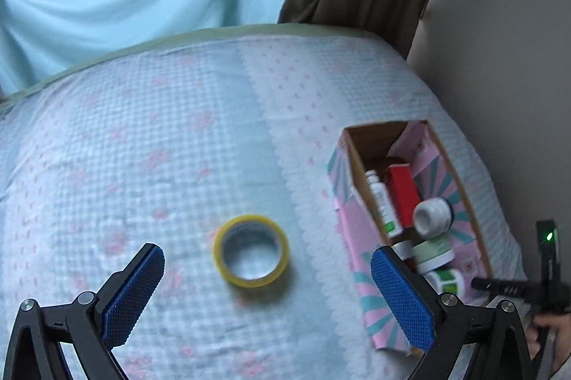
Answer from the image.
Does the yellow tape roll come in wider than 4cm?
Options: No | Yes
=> Yes
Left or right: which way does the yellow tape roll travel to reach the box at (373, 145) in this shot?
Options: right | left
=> right
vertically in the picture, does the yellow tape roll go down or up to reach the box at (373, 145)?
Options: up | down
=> up
